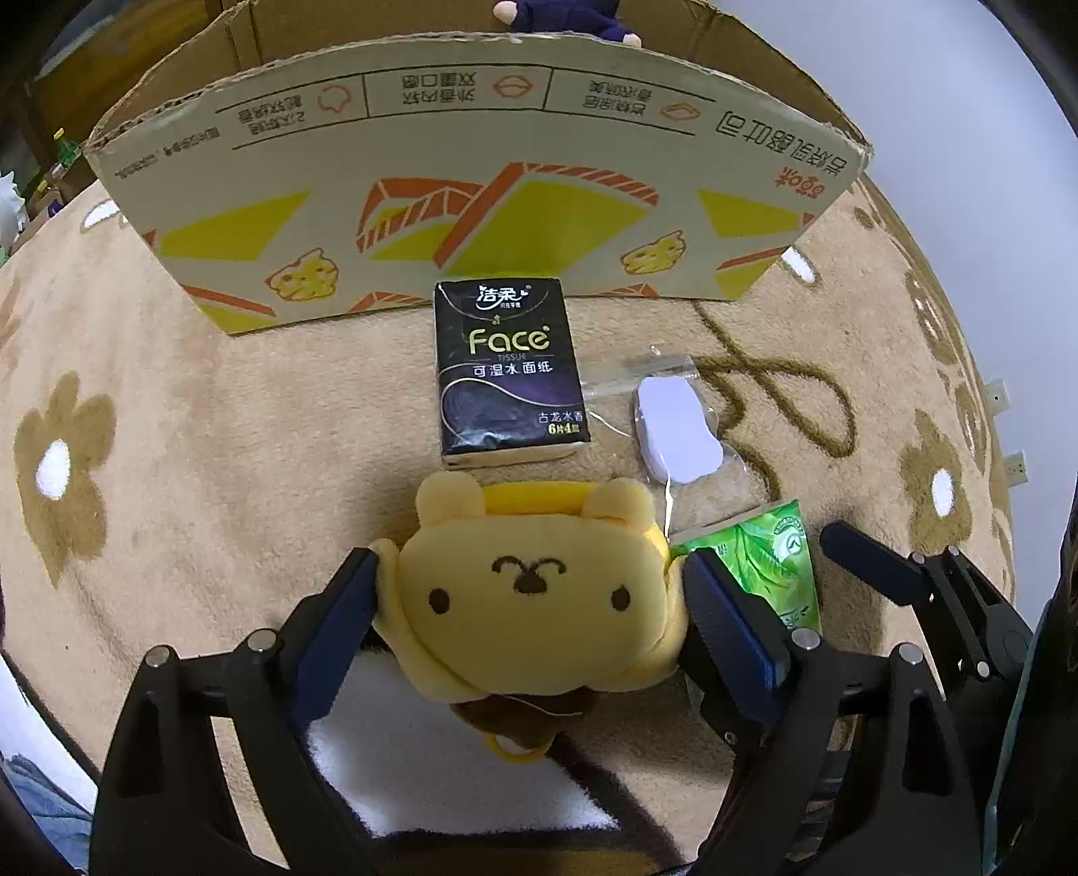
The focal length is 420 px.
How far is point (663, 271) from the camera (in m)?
0.152
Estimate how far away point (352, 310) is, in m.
0.145
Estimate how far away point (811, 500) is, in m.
0.161
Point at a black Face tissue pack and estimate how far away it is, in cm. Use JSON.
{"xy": [509, 374], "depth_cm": 13.1}
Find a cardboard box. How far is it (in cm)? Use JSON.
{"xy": [471, 201], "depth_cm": 10.3}
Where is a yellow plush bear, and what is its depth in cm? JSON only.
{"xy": [531, 599], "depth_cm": 9.4}
